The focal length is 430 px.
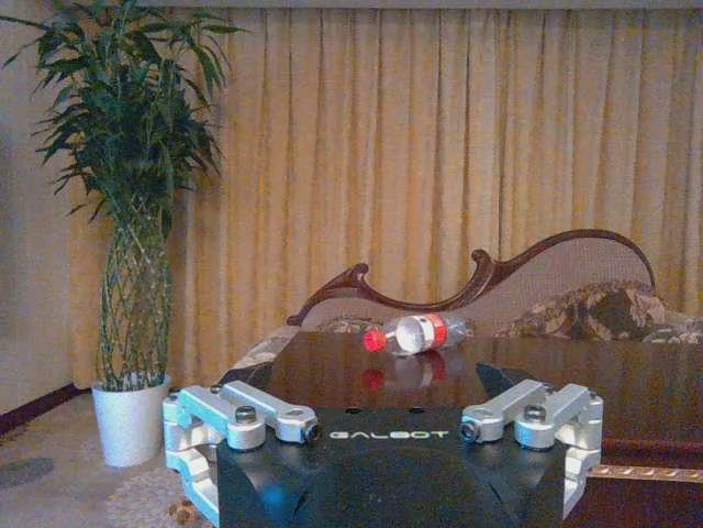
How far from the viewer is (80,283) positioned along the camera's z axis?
2.604m

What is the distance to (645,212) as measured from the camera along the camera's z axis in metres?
2.509

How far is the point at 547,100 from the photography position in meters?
2.507

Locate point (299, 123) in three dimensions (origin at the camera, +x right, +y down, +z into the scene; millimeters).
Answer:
(-323, -859, 2544)

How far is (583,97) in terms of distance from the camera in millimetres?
2495

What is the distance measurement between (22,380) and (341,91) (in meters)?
2.374

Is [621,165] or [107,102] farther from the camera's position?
[621,165]

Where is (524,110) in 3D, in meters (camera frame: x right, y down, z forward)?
(0.991, -0.925, 2.502)

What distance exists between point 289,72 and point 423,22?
2.712 ft

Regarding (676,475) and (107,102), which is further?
(107,102)

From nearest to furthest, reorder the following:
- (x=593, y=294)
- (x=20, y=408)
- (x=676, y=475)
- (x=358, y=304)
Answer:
1. (x=676, y=475)
2. (x=593, y=294)
3. (x=358, y=304)
4. (x=20, y=408)

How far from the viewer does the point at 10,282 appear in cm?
221.5

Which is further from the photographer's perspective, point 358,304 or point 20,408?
point 20,408

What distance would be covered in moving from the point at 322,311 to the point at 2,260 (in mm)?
1661

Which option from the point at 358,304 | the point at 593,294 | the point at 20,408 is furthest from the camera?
the point at 20,408

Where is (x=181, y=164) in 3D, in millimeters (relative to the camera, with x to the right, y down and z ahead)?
(-863, -527, 2157)

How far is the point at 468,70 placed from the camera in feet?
8.106

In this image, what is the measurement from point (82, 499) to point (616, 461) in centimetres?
191.9

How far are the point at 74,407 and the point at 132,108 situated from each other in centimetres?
176.9

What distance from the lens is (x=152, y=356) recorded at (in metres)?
2.054

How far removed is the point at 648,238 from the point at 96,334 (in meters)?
3.357

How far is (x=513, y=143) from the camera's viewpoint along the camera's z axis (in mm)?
2513

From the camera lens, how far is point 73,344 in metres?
2.640
